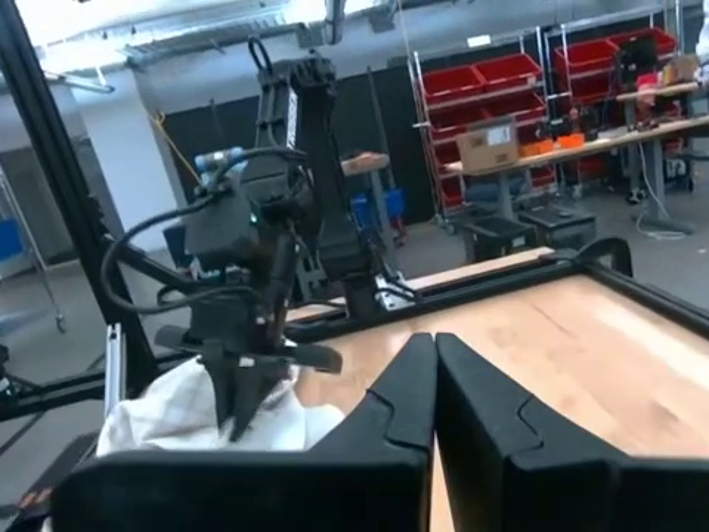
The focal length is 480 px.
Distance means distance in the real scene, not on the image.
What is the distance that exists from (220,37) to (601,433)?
4.851 meters

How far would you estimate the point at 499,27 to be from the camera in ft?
14.146

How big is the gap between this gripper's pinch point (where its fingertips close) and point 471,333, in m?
0.577

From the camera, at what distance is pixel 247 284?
17.53 inches

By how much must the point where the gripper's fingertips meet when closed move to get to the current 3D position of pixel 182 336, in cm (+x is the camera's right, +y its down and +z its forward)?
(-18.4, 4.9, 36.6)

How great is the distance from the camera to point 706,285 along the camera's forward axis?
2327 mm

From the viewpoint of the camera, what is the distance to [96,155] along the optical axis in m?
4.696

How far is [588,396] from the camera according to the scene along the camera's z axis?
0.466 metres

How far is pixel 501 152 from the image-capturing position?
9.711 feet

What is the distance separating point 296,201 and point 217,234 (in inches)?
3.48

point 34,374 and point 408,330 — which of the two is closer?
point 408,330

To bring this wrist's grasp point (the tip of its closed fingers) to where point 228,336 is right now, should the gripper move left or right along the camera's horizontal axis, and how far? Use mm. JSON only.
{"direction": "left", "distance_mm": 130}

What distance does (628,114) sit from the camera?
335.1 cm

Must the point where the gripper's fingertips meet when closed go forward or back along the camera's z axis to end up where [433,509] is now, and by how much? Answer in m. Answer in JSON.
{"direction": "forward", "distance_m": 0.271}

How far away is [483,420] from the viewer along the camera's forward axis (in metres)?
0.066

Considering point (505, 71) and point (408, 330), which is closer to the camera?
point (408, 330)

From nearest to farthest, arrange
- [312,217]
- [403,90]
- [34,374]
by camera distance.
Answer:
[312,217] → [34,374] → [403,90]

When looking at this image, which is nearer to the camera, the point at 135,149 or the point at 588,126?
the point at 588,126

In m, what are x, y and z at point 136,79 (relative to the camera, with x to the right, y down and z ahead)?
(-2.019, -1.741, 4.605)

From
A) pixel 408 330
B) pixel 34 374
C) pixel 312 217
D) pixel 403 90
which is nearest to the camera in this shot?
pixel 312 217

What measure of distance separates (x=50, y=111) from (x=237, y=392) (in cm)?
49.0

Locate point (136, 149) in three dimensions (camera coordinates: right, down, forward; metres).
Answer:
(-2.027, -1.084, 4.631)

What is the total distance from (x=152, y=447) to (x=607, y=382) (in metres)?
0.456

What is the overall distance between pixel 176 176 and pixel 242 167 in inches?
178.20

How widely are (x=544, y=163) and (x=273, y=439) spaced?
9.441ft

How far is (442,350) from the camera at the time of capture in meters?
0.091

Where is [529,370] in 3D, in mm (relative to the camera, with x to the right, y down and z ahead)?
(202, 120, 536)
